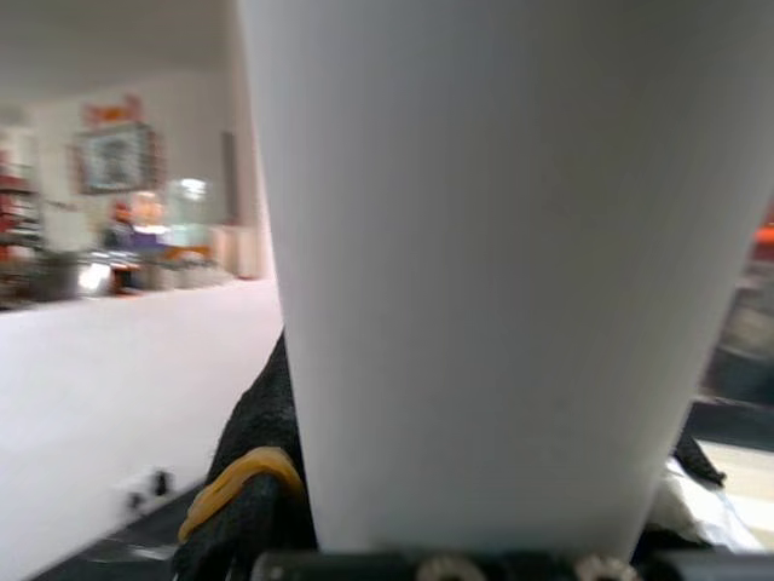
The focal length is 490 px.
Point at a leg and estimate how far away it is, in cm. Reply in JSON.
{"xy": [471, 266], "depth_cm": 4.6}
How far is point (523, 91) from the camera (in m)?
0.04
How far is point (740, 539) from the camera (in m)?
0.07
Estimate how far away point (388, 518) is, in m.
0.06
